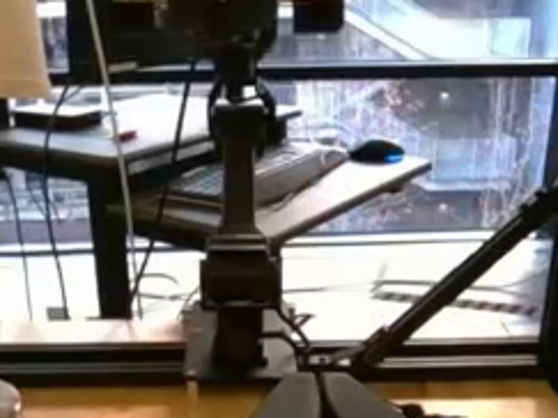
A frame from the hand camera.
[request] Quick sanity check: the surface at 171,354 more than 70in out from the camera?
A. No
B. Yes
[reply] A
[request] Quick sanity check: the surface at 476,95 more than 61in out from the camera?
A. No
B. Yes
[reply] B
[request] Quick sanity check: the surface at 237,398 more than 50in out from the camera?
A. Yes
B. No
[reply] B
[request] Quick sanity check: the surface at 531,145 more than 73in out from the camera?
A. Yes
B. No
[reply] A
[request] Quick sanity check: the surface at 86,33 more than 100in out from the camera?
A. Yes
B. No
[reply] B
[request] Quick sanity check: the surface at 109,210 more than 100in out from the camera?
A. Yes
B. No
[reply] B
